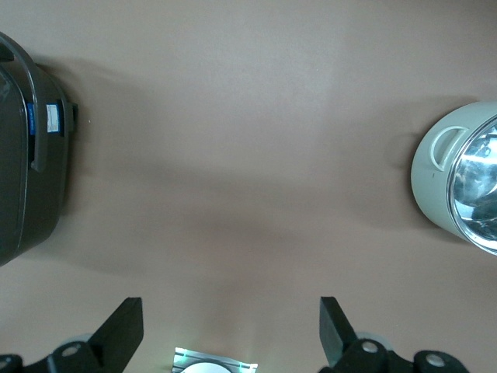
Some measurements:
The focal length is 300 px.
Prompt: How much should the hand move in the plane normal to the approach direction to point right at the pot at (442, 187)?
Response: Right 31.5 cm, up 3.8 cm

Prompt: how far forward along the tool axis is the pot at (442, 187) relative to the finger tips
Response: 31.8 cm

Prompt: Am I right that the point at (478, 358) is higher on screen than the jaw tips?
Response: No

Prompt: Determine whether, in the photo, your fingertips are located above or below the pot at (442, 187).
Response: Below

